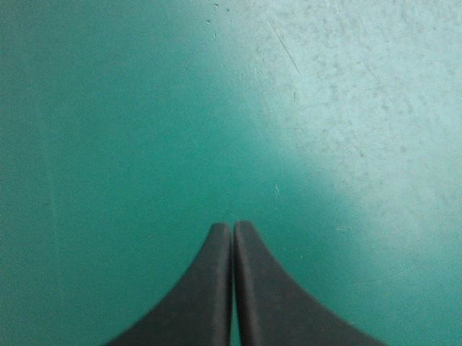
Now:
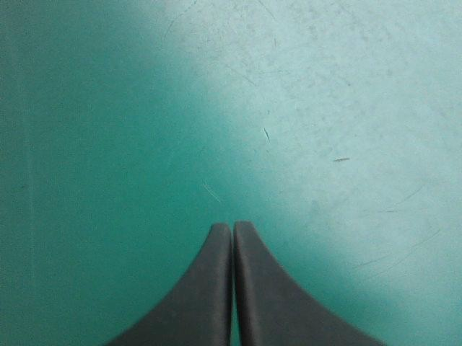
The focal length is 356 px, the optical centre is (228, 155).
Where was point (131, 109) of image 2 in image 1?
[150, 147]
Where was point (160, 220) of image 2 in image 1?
[176, 257]
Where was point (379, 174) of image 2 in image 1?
[375, 249]
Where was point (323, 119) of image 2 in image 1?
[331, 188]
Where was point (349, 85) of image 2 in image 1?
[361, 159]
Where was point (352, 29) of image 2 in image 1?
[373, 100]
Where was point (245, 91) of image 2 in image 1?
[262, 148]
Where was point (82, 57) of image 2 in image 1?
[102, 83]
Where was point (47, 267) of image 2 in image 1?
[75, 281]
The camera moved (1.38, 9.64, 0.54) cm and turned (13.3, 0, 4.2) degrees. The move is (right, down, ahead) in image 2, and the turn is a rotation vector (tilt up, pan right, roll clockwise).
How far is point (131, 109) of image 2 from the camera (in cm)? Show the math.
In image 1: (150, 147)
Lens distortion: small
With the camera's turn undone = (150, 147) rotated by (-13.3, 0, -4.2) degrees = (151, 237)
Shift in y = 237 - 109 = 128 px
Pixels from centre = 237 - 155 = 82 px
Depth = (focal length × move down - pixels from centre × move ahead) / shift = (356 × 9.64 - 82 × 0.54) / 128 = (3431.84 - 44.28) / 128 = 3387.56 / 128 = 26.5 cm
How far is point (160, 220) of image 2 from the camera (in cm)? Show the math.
In image 1: (176, 257)
Lens distortion: small
With the camera's turn undone = (176, 257) rotated by (-13.3, 0, -4.2) degrees = (182, 359)
Shift in y = 359 - 220 = 139 px
Pixels from centre = 359 - 155 = 204 px
Depth = (focal length × move down - pixels from centre × move ahead) / shift = (356 × 9.64 - 204 × 0.54) / 139 = (3431.84 - 110.16) / 139 = 3321.68 / 139 = 23.9 cm
